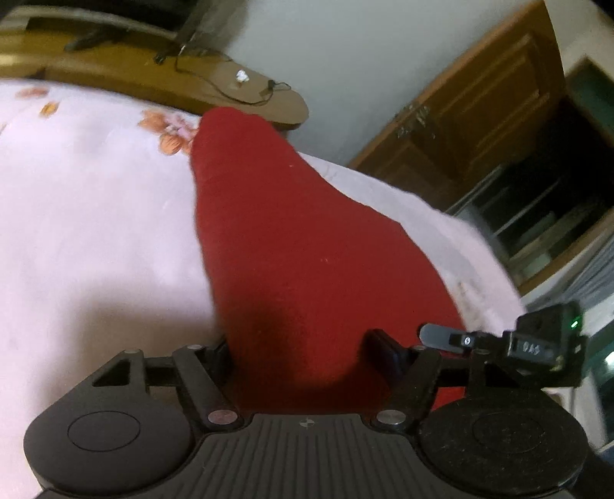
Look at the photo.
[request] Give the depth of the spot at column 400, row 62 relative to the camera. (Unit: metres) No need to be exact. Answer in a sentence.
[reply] Measured from the camera, the spot at column 400, row 62 is 0.89 m away.
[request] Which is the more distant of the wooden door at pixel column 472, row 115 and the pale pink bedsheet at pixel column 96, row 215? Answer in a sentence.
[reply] Comparing how far the wooden door at pixel column 472, row 115 and the pale pink bedsheet at pixel column 96, row 215 are from the camera, the farther is the wooden door.
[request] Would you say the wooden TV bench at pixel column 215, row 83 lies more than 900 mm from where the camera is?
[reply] no
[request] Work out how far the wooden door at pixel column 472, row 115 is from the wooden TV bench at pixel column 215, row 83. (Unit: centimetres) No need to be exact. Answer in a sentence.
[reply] The distance from the wooden door at pixel column 472, row 115 to the wooden TV bench at pixel column 215, row 83 is 118 cm.
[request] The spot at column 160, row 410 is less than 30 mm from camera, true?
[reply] no
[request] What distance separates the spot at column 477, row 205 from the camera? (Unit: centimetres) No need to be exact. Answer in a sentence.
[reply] The spot at column 477, row 205 sits 303 cm from the camera.
